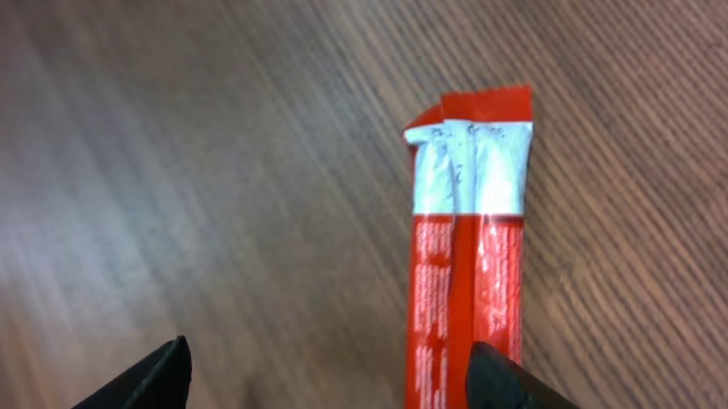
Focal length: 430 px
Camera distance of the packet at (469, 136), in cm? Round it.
11 cm.
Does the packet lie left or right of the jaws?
Right.
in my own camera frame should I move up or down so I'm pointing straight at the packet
Up.
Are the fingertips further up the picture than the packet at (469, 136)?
No.
